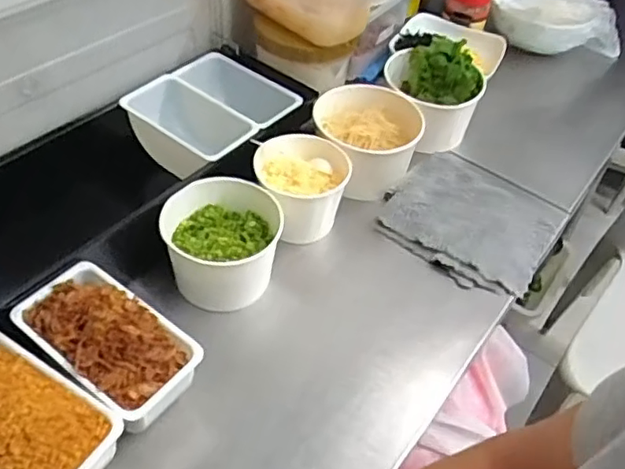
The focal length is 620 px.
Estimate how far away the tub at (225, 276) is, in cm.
59.5
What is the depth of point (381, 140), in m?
0.68
